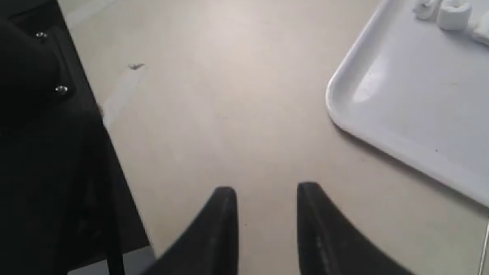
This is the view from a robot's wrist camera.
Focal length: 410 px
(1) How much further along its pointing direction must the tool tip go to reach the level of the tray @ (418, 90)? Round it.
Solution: 8 in
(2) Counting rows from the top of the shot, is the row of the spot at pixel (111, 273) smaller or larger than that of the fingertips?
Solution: larger
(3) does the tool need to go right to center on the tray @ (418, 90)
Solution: yes
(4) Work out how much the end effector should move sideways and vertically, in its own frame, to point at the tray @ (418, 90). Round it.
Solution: right by 5 in, down by 1 in
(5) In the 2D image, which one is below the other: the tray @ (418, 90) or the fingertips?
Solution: the fingertips
